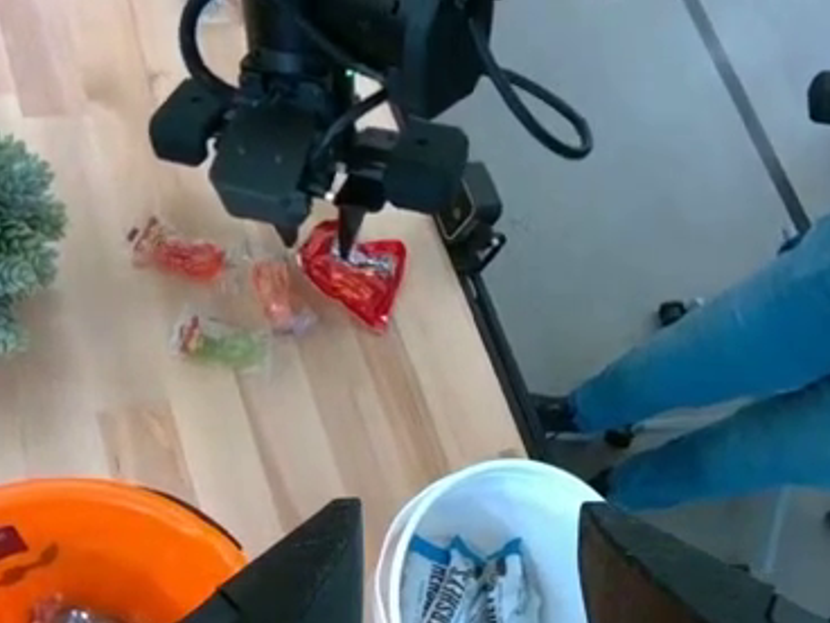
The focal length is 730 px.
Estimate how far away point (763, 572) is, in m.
1.576
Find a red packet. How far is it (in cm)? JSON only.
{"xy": [359, 281], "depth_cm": 50.9}
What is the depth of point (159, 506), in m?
0.299
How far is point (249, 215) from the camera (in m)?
0.387
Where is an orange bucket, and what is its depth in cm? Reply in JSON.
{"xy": [102, 545], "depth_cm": 33.3}
